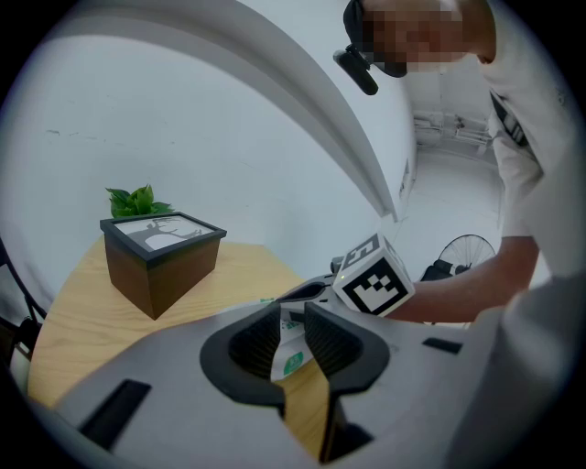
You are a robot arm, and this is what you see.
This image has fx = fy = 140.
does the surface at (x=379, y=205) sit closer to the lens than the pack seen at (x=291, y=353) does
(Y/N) N
